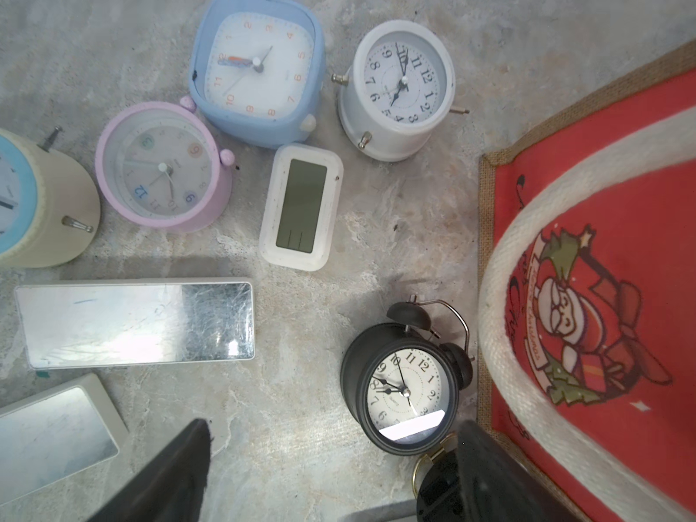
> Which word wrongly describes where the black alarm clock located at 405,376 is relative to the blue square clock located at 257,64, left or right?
Left.
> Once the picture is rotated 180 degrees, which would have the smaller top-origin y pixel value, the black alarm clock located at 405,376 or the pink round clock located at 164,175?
The black alarm clock.
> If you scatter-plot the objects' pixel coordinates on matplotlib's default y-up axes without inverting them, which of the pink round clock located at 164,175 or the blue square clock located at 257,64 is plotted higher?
The pink round clock.
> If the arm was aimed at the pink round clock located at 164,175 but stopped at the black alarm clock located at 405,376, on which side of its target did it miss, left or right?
Right.
